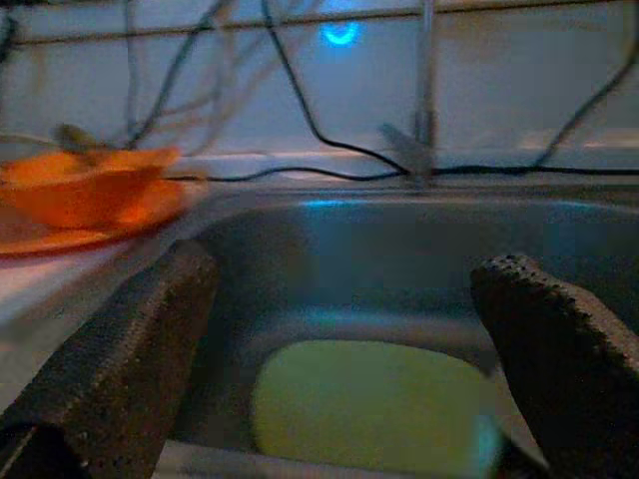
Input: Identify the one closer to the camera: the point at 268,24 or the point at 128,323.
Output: point at 128,323
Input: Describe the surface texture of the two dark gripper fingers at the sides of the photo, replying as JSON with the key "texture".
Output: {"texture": "rough and speckled"}
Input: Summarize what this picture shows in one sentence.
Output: Two dark gripper fingers reach toward a metal sink holding a yellow-green item, with orange dishes on the left and black cables along the wall behind.
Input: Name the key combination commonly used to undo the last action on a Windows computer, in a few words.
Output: Ctrl + Z
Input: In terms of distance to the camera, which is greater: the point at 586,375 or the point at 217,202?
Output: point at 217,202
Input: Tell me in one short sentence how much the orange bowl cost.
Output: I can't tell the bowl's price from the photo.
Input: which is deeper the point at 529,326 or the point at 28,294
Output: point at 28,294
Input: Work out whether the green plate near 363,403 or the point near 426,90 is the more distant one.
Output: point near 426,90
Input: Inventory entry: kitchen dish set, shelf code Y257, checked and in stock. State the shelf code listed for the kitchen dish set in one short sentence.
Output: The shelf code is Y257.
